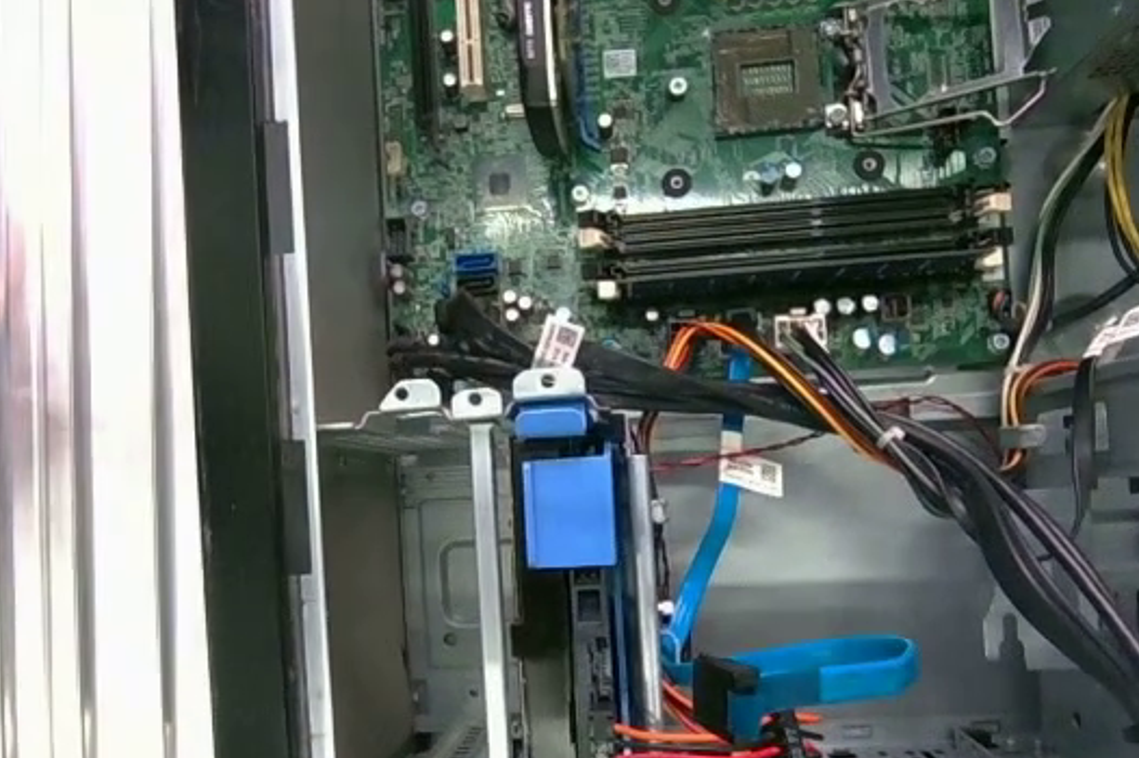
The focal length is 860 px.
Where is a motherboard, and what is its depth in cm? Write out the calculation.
Position in the image: (631, 146)
Edge pixels: (384, 159), (1003, 159)
Size in the image = 1003 - 384 = 619 px
Physical size: about 24.7 cm
Depth = focal length * physical size / size in the image = 860 * 24.7 / 619 = 34.3 cm
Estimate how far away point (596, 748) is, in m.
0.202
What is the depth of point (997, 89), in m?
0.320
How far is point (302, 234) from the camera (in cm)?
20.6
